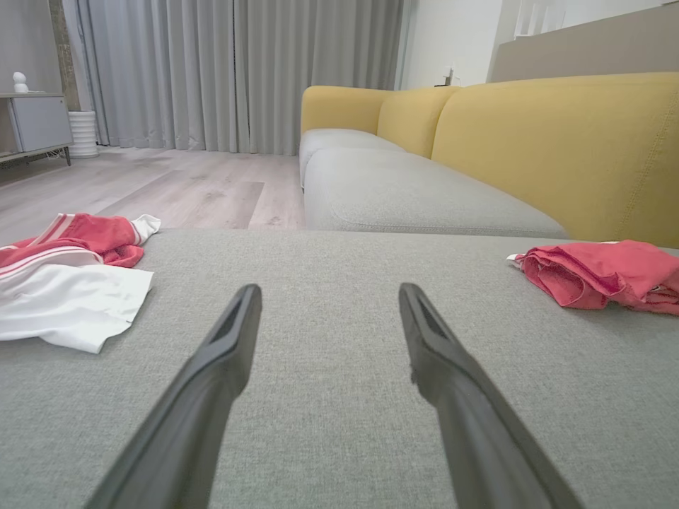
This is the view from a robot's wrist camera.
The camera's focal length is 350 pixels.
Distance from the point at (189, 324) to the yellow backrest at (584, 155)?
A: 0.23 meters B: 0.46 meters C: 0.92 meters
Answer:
C
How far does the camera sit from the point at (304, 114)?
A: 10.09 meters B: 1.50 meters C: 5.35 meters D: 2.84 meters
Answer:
D
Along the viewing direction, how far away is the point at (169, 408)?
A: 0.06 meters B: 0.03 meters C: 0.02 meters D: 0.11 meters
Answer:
A
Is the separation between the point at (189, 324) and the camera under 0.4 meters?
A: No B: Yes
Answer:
B
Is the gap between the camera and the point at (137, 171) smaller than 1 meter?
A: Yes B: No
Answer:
B
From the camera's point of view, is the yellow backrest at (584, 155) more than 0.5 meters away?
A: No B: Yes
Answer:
B
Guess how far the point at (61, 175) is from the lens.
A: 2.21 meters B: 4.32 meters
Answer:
A
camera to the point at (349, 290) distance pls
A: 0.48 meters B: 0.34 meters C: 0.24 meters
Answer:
B
